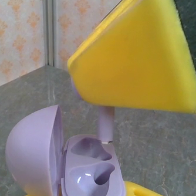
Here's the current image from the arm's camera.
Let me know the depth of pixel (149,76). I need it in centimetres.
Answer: 6.4
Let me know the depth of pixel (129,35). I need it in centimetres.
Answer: 6.2
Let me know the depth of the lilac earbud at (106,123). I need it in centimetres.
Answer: 8.8
